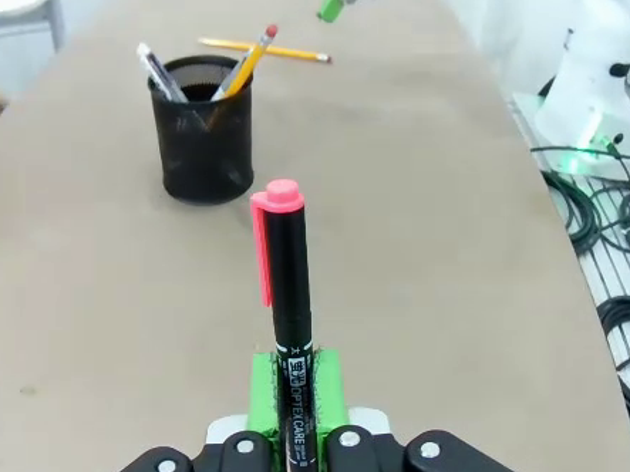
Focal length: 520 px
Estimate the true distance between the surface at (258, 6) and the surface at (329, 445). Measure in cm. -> 76 cm
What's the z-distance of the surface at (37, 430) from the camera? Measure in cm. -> 27 cm
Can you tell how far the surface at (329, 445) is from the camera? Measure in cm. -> 10 cm
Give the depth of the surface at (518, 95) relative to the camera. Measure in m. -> 0.89 m
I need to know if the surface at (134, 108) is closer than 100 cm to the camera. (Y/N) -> Y
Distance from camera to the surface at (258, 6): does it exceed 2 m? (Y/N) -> N
